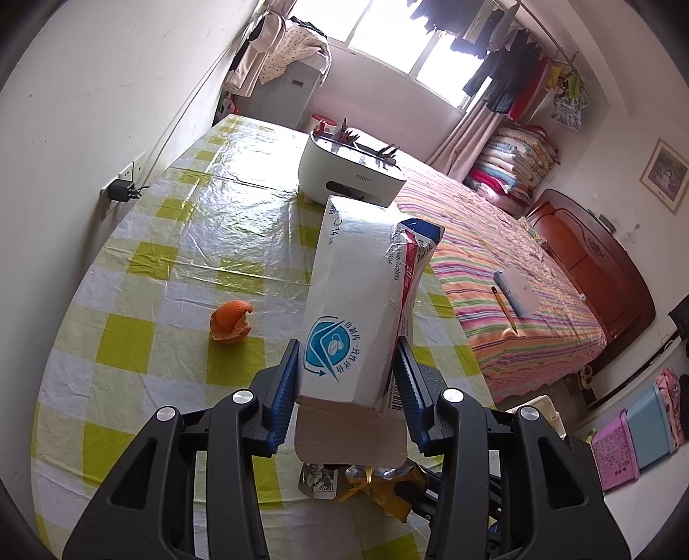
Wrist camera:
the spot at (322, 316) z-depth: 10.7 cm.
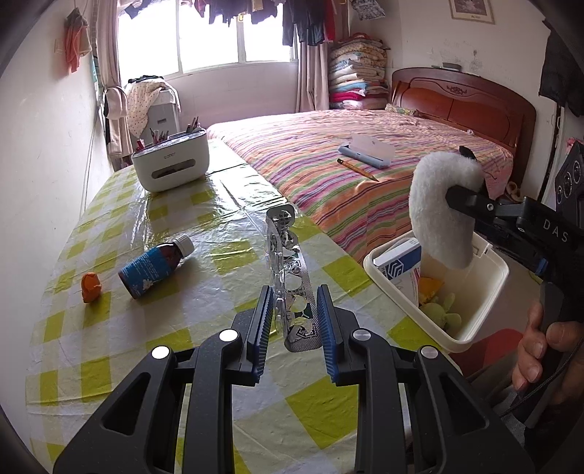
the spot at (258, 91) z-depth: 238.5 cm.
